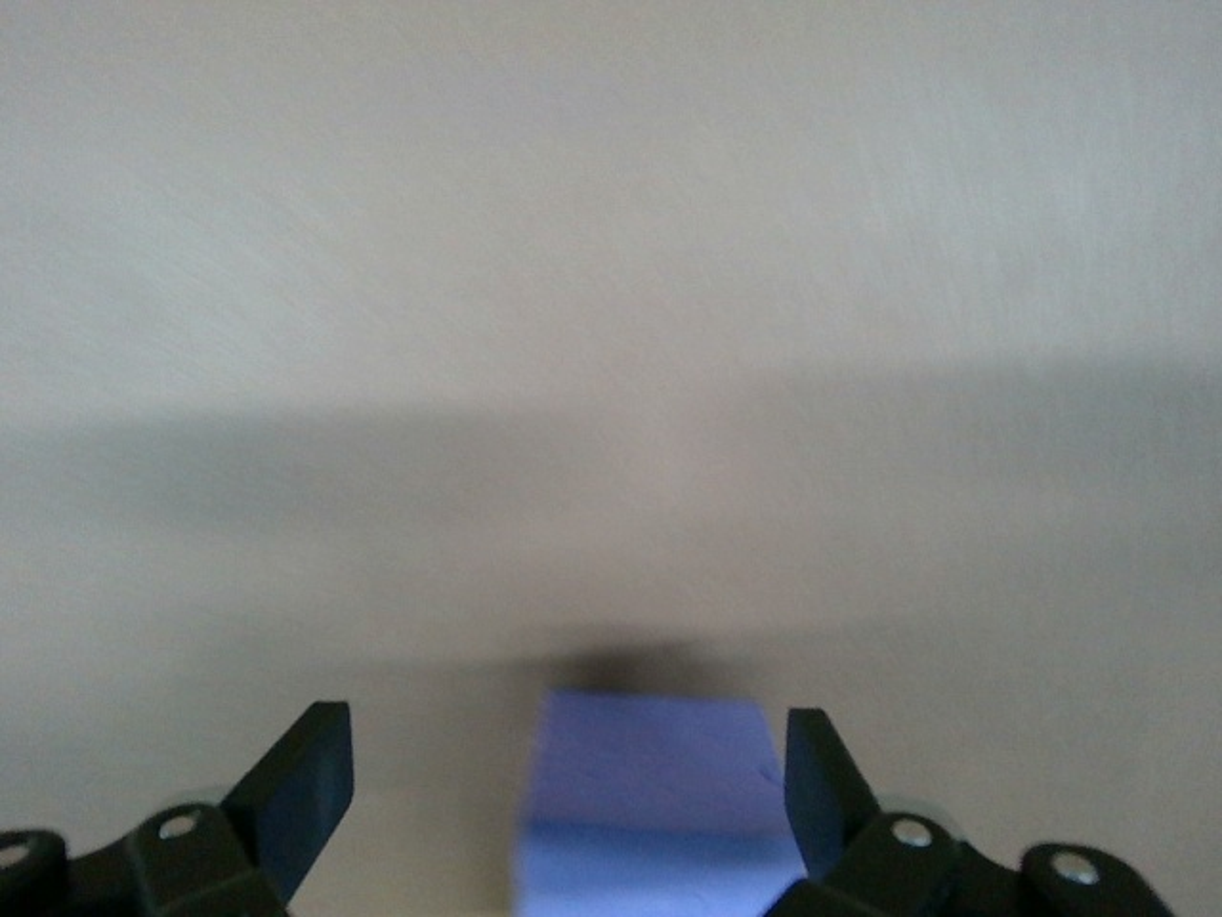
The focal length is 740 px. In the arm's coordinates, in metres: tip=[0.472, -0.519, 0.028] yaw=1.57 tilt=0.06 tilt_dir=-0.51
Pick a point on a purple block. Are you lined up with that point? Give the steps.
Purple block: at (650, 793)
Spot straight below the gripper: (583, 674)
Offset right in the picture ≈ 0.017 m
Offset up in the picture ≈ -0.008 m
Picture right, in the arm's axes = (cos(yaw), sin(yaw)) = (cos(1.57), sin(1.57)) = (0.001, 1.000)
Picture up, in the arm's axes = (-sin(yaw), cos(yaw)) = (-1.000, 0.001)
Move = offset right × picture right + offset up × picture up = 0.017 × (0.001, 1.000) + (-0.008) × (-1.000, 0.001) = (0.008, 0.017) m
Goal = tip + move = (0.472, -0.519) + (0.008, 0.017) = (0.480, -0.502) m
Distance to move = √(0.008² + 0.017²) = 0.019 m
Lined up (within 0.02 m)? 0.019 < 0.02, so yes
